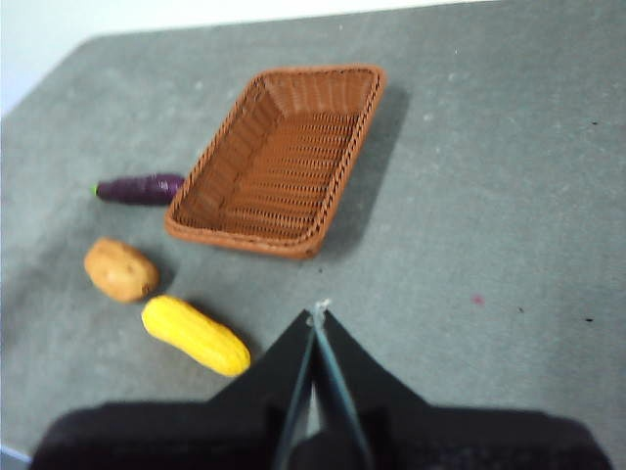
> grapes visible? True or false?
False
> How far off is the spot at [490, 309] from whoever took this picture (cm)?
39.6 centimeters
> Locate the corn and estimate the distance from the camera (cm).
[194, 336], 40.9 centimeters
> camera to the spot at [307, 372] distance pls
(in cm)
10.1 centimeters
